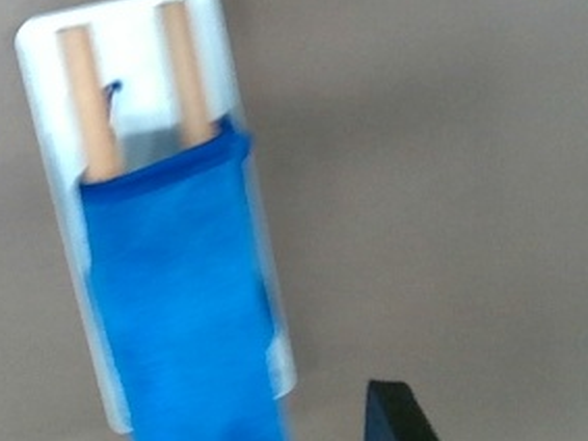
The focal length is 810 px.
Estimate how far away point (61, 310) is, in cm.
44.4
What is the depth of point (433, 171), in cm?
45.1
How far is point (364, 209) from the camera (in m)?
0.451
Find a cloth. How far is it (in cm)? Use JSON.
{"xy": [179, 298], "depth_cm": 31.9}
